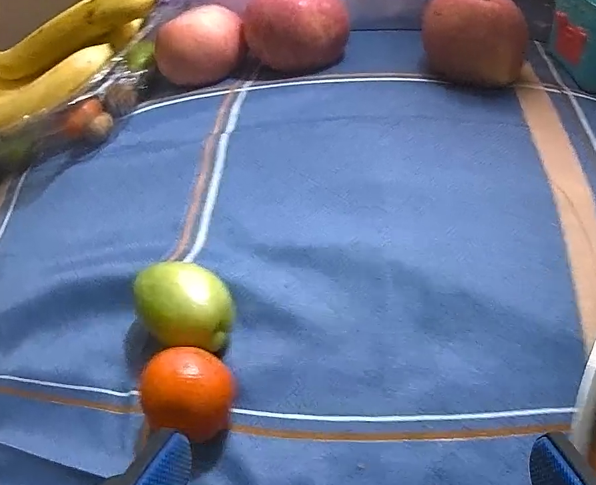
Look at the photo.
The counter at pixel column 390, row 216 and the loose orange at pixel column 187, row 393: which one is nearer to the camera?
loose orange

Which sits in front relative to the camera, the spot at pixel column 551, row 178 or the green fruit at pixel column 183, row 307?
green fruit at pixel column 183, row 307

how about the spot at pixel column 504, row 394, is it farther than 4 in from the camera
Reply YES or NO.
YES.

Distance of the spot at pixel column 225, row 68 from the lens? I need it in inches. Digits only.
11.6

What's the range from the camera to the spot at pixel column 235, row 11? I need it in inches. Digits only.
12.4

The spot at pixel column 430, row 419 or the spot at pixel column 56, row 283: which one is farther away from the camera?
spot at pixel column 56, row 283

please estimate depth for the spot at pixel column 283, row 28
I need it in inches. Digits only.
10.2

